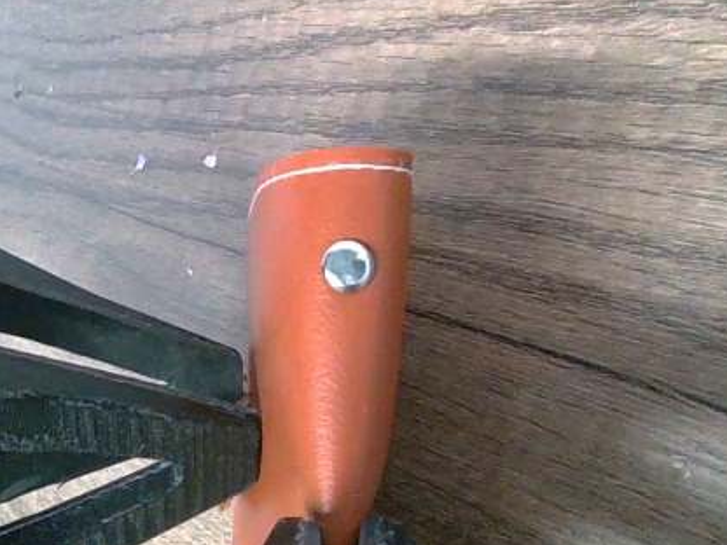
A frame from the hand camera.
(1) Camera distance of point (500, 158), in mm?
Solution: That's 132 mm.
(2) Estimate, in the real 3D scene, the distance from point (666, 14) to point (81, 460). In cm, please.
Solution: Roughly 13.7 cm in a straight line.
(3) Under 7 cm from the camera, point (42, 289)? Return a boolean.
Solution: false
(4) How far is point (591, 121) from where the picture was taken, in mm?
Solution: About 121 mm.
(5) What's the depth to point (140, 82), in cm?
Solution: 20.7 cm, roughly.
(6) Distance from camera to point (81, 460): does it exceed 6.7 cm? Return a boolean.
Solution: true
